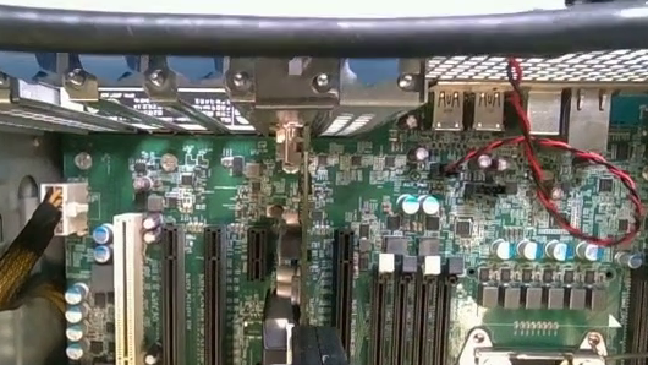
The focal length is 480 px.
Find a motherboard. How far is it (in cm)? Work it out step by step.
Position in the image: (440, 273)
Endpoints: (66, 269), (647, 269)
Apparent size = 647 - 66 = 581 px
Real size: about 27.7 cm
Distance from the camera = focal length * real size / apparent size = 480 * 27.7 / 581 = 22.9 cm
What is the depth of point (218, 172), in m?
0.232
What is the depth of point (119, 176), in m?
0.233
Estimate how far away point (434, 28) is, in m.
0.074
